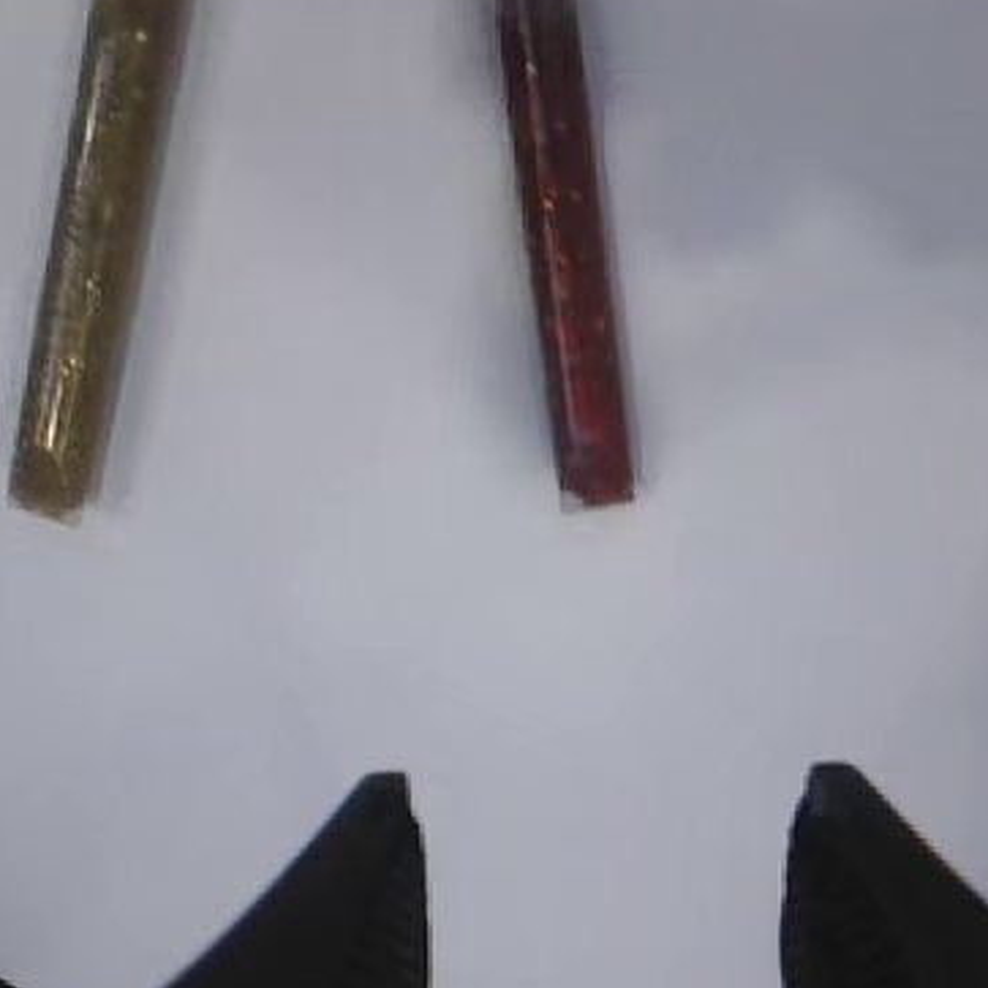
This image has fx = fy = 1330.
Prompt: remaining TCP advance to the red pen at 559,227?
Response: 5.1 in

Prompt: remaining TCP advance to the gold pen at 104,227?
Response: 5.6 in

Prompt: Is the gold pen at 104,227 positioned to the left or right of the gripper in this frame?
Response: left

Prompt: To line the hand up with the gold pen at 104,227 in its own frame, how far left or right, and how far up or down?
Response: left 3.3 in, then up 0.9 in

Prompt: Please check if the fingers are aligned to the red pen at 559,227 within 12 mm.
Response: no

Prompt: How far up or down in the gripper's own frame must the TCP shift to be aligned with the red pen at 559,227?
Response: up 1.0 in

